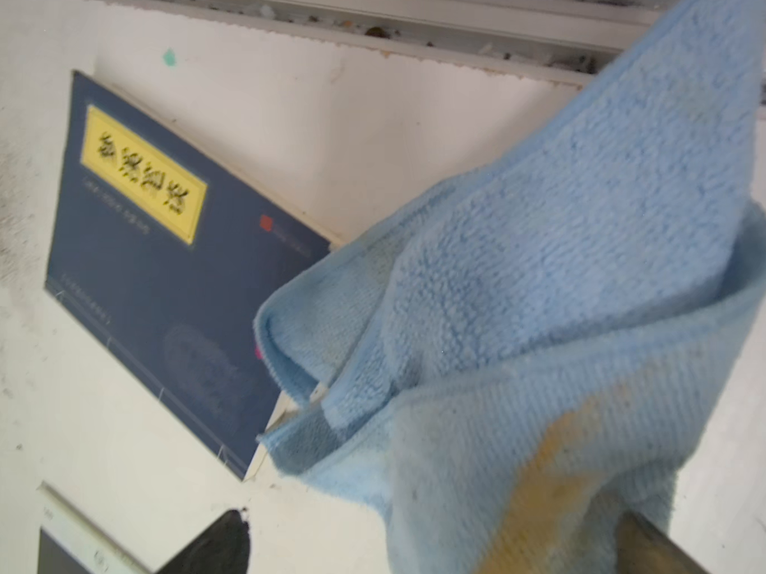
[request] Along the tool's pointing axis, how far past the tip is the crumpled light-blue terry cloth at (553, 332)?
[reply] 2.4 cm.
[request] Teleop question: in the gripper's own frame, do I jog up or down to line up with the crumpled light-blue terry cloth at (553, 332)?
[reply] It's up.
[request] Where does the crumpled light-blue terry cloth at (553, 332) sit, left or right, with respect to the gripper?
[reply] The answer is right.
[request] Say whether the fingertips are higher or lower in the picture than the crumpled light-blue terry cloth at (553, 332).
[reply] The fingertips are lower in the picture.
